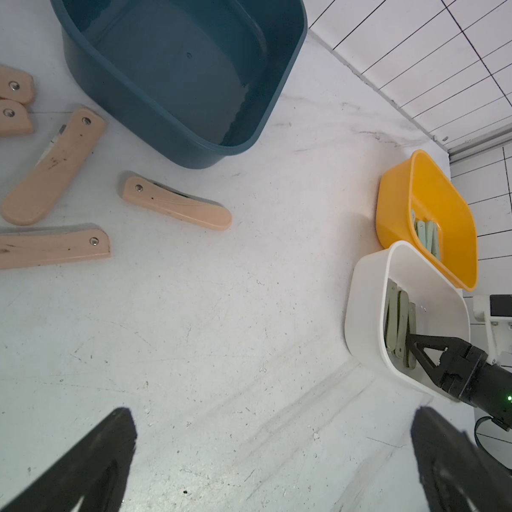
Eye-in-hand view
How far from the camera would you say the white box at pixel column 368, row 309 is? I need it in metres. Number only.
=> 0.350
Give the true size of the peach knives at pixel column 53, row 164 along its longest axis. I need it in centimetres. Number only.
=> 9.8
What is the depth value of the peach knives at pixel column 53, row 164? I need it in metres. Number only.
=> 0.204
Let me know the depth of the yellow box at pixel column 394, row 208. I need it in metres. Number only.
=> 0.420
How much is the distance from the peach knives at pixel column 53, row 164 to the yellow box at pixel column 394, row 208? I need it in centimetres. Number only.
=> 40.0
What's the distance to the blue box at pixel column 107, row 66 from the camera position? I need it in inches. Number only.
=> 7.2
